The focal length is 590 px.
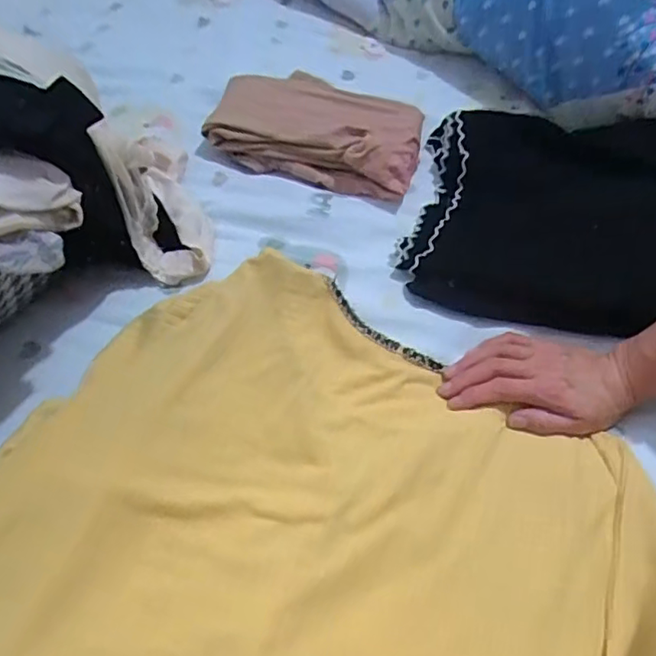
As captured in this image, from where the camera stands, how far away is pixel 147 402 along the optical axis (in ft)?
1.599

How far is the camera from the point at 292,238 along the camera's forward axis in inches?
25.08

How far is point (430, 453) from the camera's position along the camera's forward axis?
497 millimetres

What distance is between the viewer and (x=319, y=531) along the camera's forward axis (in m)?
0.442

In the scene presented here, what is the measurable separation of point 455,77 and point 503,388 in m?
0.508

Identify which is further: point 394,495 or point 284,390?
point 284,390

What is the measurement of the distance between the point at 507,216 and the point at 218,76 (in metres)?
0.467

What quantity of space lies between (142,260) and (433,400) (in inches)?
12.13

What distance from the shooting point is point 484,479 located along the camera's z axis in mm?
490

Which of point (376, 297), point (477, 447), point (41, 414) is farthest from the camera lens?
point (376, 297)

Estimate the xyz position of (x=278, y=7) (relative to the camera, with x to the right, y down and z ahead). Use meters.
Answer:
(-0.075, -0.489, 0.900)

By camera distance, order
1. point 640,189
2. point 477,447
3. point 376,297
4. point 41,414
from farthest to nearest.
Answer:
point 640,189 → point 376,297 → point 477,447 → point 41,414

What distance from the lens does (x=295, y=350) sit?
54.0 cm

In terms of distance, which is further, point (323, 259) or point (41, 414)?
point (323, 259)

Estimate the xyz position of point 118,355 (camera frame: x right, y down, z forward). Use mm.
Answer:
(-180, 23, 508)

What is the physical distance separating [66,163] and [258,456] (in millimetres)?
277

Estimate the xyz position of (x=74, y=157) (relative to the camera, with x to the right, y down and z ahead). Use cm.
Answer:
(-20.2, -13.6, 47.2)

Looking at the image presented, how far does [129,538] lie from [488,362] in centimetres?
33.6

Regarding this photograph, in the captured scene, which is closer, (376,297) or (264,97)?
(376,297)

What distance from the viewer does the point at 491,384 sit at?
20.93 inches

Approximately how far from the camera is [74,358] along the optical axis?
0.537 m

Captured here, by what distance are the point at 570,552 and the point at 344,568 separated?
6.97 inches

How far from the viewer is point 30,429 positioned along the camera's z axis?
17.69 inches
